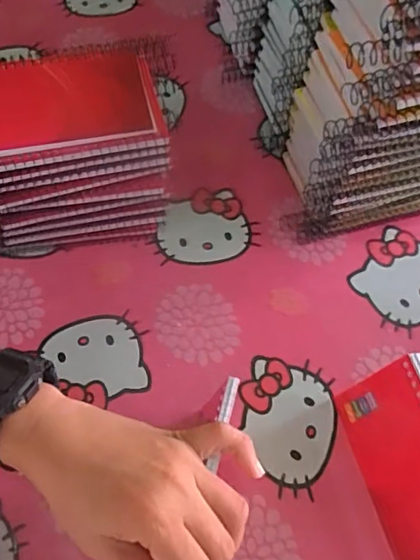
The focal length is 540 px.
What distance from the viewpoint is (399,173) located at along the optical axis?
1.377 feet

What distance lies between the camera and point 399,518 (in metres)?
0.343

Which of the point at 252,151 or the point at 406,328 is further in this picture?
the point at 252,151

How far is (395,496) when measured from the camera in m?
0.348

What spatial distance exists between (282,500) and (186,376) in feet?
0.345

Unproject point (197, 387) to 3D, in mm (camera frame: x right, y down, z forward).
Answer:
(-11, 79, 388)

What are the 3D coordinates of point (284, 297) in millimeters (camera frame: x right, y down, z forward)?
(56, 15, 436)

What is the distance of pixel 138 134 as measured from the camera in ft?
1.174

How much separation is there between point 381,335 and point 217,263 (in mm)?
136

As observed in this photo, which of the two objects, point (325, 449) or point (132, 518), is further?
point (325, 449)

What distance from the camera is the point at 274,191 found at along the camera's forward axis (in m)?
0.483

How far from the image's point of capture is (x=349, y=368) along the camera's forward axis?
414mm

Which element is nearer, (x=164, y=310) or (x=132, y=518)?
(x=132, y=518)

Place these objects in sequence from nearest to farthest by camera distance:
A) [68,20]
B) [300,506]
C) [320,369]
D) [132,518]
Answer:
1. [132,518]
2. [300,506]
3. [320,369]
4. [68,20]

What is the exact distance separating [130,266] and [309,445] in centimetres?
19.0

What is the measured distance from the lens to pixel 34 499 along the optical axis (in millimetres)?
335

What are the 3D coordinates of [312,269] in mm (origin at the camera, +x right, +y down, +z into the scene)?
(80, -7, 454)

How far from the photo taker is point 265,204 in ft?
1.562

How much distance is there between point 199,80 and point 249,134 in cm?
8.2

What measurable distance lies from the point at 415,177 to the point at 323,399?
180 millimetres

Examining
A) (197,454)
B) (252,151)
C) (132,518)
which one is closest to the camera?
(132,518)

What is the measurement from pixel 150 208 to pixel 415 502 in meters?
0.267

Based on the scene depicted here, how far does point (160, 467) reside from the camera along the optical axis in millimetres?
256
